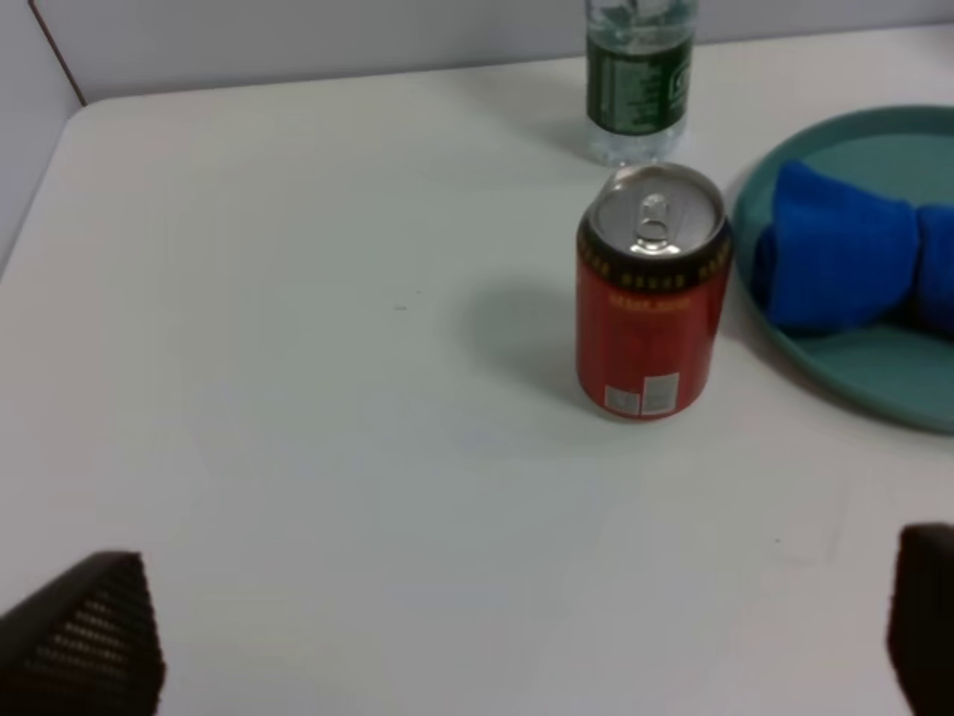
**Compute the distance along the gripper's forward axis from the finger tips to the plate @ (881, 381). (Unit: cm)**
around 32.6 centimetres

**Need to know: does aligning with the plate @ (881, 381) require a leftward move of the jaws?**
no

